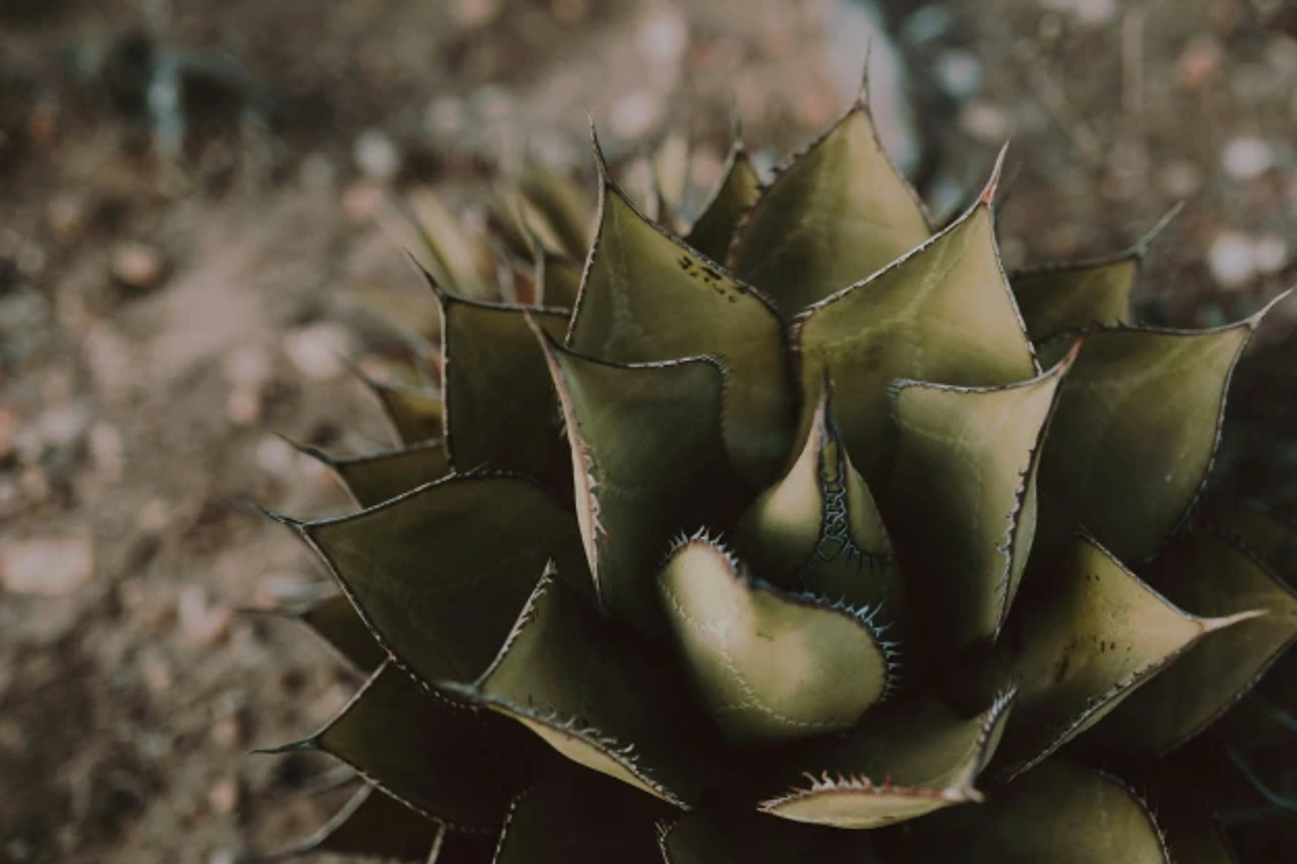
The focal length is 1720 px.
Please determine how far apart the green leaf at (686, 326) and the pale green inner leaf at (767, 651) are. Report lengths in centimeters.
About 9.7 cm.
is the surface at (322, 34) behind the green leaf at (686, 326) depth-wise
Yes.
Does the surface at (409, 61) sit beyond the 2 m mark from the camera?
No.
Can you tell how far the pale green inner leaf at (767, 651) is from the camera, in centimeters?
About 39.9 cm.
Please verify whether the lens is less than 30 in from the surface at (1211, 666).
Yes.
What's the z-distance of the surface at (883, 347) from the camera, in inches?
About 17.8 in.
